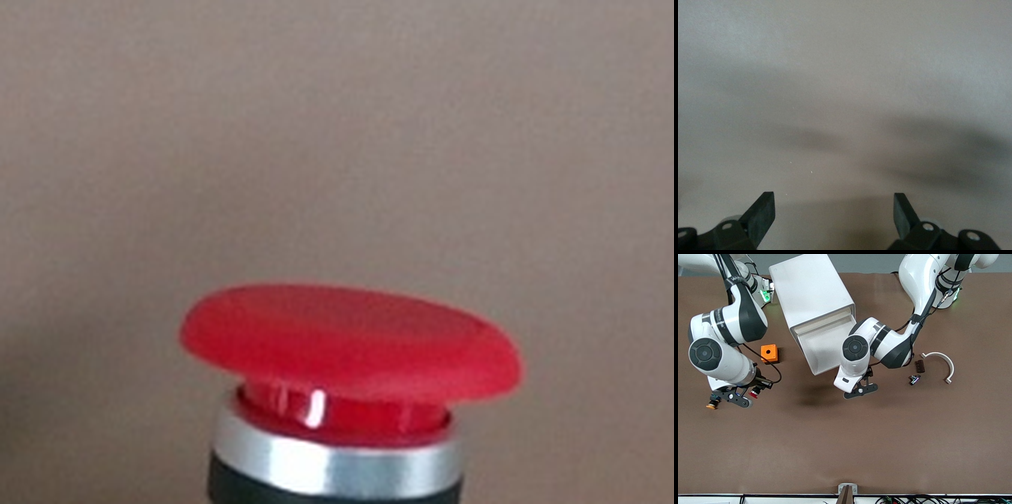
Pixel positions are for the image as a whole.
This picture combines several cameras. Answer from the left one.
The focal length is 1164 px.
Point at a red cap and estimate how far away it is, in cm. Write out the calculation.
Position in the image: (346, 349)
Opposite edges: (197, 355), (520, 377)
Size in the image = √((520 − 197)² + (377 − 355)²) = 324 px
True size ≈ 3.5 cm
Depth = focal length × true size ÷ size in the image = 1164 × 3.5 ÷ 324 = 12.6 cm
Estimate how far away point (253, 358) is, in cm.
12.1
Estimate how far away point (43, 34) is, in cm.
36.9
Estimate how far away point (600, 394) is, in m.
0.418
